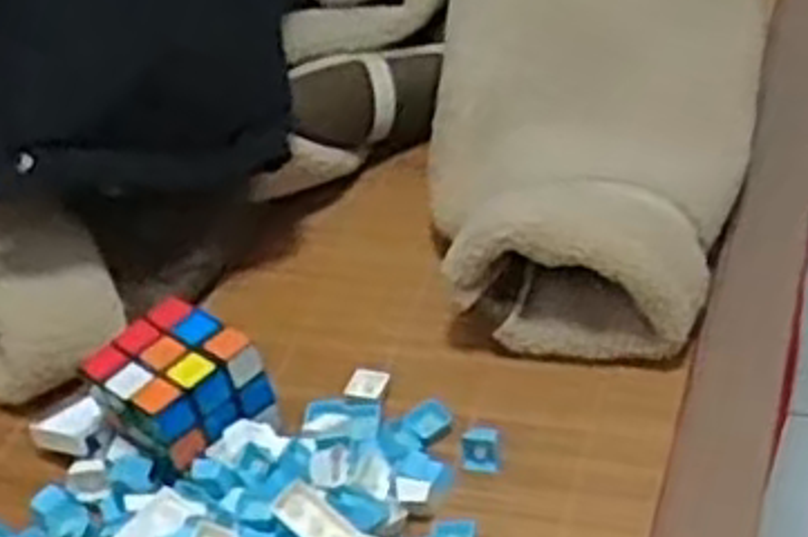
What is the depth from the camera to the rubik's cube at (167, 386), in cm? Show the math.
Opposite edges: (117, 429), (246, 335)
True size parallel to the image plane ≈ 7.6 cm
Size in pixels = √((246 - 117)² + (429 - 335)²) = 160 px
Focal length ≈ 1270 px
Depth = focal length · true size / size in pixels = 1270 · 7.6 / 160 = 60.3 cm
